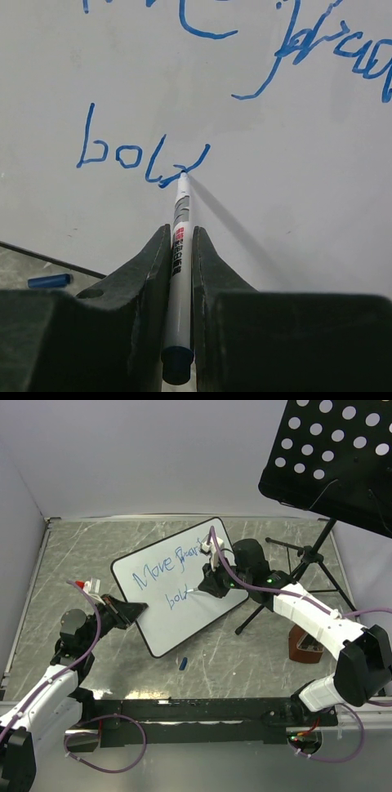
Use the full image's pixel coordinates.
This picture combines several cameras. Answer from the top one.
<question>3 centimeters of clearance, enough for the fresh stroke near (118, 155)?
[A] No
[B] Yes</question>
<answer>B</answer>
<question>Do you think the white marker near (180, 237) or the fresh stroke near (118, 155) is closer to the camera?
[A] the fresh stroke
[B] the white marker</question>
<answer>B</answer>
